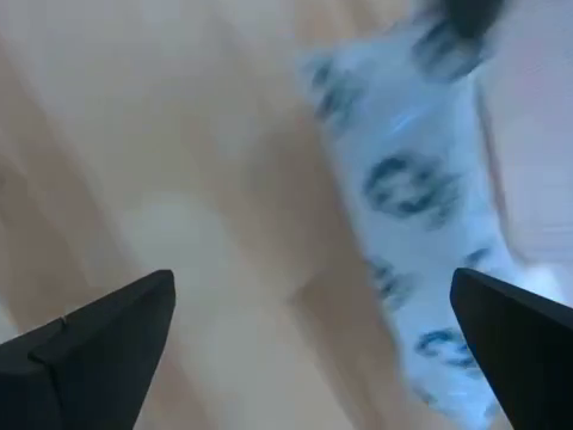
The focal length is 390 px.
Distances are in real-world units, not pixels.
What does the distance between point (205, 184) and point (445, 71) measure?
4.02 inches

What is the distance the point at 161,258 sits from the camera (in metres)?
0.152

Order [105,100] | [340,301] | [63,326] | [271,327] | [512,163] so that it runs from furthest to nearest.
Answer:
[512,163]
[340,301]
[271,327]
[105,100]
[63,326]

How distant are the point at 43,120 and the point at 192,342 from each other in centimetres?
10.0

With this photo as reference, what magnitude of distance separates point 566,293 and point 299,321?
28.9cm

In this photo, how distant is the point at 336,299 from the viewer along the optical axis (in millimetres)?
197

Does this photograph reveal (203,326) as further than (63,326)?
Yes

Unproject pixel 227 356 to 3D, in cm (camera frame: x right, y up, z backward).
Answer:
(-2.4, -5.9, -15.9)

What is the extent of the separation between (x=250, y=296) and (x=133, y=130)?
85 mm

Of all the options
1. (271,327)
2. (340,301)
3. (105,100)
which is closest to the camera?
(105,100)

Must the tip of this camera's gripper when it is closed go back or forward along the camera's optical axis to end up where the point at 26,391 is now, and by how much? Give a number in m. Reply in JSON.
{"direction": "back", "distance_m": 0.057}

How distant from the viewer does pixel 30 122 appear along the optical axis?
0.135 m

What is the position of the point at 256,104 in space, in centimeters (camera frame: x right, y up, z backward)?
(-1.5, 5.5, -19.3)

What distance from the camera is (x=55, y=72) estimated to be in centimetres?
14.3

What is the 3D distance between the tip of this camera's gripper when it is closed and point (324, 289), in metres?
0.088

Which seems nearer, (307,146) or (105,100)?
(105,100)

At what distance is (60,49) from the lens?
145 mm

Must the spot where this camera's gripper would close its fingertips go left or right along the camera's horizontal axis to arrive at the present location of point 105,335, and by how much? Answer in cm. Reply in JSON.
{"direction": "left", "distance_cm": 4.1}

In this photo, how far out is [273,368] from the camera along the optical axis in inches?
6.70

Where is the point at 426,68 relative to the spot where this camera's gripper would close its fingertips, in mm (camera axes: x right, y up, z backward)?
(36, 65, -12)

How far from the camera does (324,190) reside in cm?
20.7

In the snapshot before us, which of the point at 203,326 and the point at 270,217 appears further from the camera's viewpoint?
the point at 270,217

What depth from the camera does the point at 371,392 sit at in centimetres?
19.9

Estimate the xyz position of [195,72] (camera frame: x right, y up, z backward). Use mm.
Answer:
(-42, 65, -177)

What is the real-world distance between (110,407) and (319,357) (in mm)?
125

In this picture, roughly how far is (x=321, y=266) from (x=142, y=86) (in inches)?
4.62

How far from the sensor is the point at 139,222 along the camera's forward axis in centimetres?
15.0
